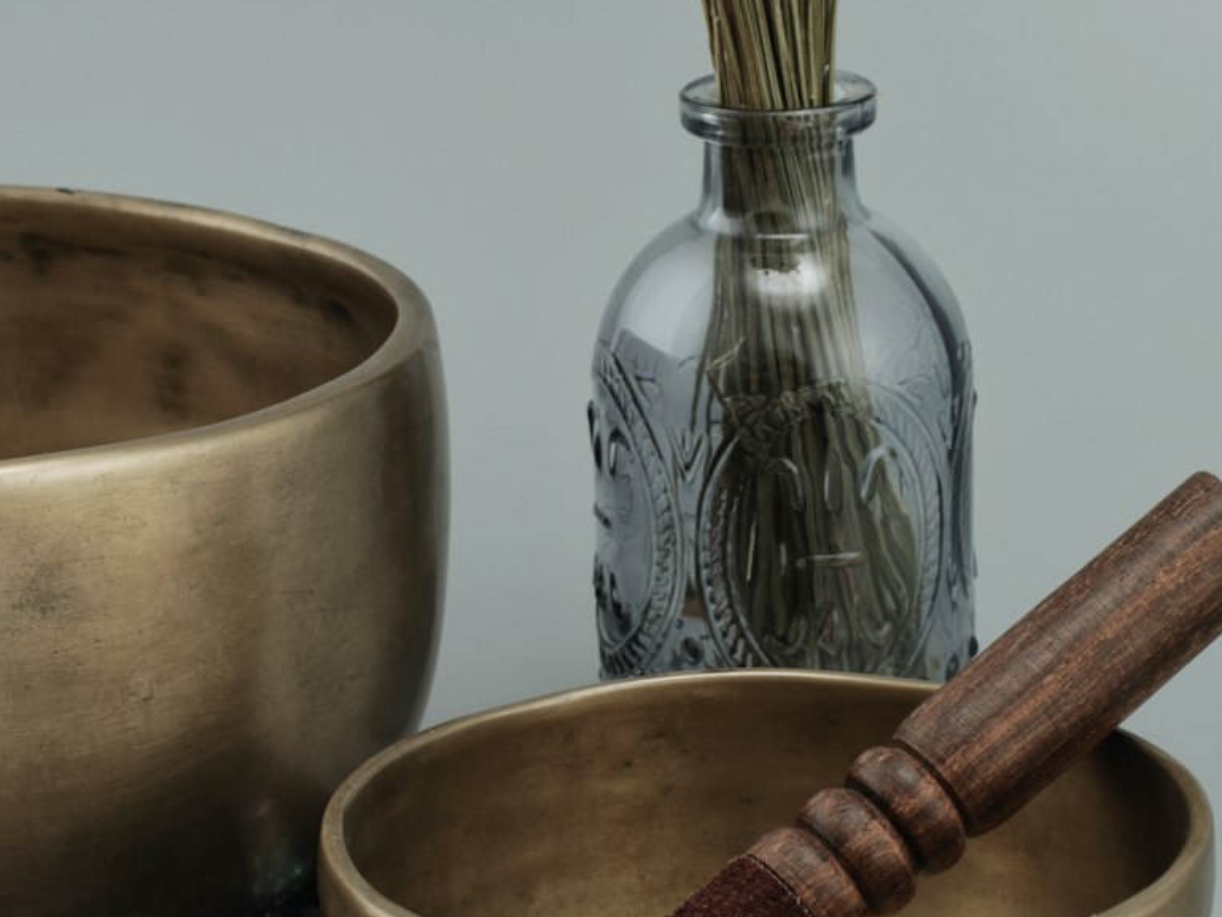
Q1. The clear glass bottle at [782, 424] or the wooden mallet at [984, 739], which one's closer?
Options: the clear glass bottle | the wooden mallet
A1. the wooden mallet

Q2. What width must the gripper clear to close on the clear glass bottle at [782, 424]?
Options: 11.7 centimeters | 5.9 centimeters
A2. 5.9 centimeters

